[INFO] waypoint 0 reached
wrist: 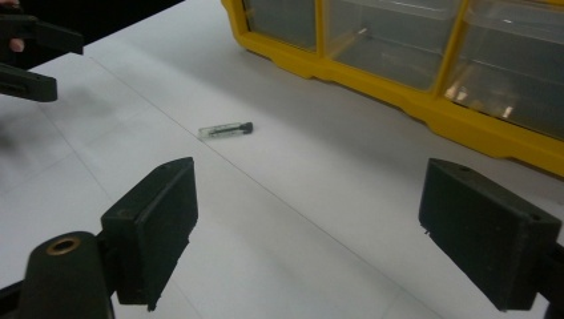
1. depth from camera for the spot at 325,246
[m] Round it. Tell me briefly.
It's roughly 0.20 m from the lens.
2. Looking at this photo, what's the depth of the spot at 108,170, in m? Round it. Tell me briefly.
0.27 m from the camera.
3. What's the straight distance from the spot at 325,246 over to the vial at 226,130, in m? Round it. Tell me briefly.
Roughly 0.14 m in a straight line.
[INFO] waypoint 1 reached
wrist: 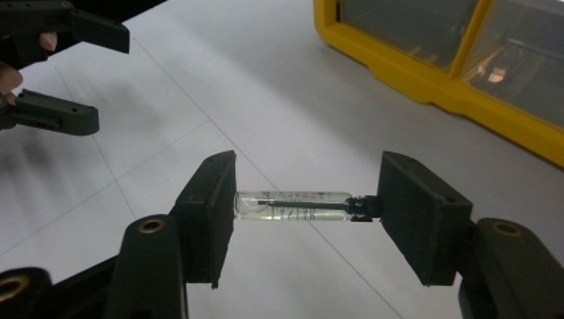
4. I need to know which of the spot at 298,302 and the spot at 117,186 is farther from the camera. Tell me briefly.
The spot at 117,186 is the more distant one.
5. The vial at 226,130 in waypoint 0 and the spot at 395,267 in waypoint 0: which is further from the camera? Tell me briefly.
the vial at 226,130 in waypoint 0
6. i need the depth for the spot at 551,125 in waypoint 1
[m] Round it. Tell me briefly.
The spot at 551,125 in waypoint 1 sits about 0.17 m away.
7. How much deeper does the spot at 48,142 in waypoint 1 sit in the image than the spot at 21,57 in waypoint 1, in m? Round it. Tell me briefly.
I'd say 0.05 m.
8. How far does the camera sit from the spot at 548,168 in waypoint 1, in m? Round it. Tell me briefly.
Estimated at 0.19 m.
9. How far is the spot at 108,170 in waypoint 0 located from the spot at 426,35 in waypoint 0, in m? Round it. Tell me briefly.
About 0.29 m, straight-line.
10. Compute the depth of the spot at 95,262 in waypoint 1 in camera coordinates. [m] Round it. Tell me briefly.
It's 0.20 m away.
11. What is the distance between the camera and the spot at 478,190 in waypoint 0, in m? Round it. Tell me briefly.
Close to 0.08 m.
